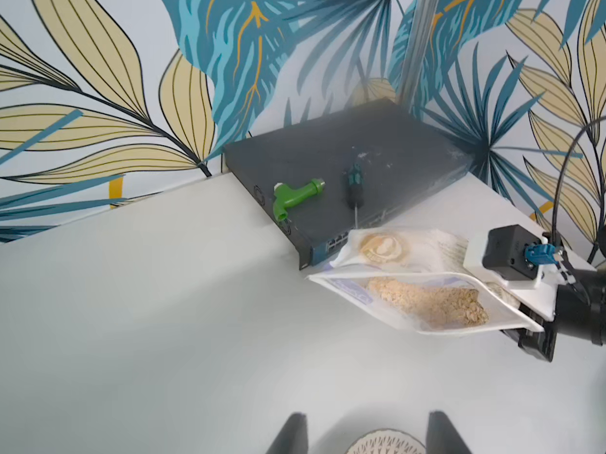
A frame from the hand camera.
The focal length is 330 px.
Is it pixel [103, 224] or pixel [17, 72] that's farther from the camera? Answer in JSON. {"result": "pixel [103, 224]"}
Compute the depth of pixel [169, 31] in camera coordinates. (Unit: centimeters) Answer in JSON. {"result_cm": 52.7}
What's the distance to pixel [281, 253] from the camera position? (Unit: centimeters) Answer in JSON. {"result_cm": 55.3}
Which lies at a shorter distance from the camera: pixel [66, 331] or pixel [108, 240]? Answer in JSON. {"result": "pixel [66, 331]"}
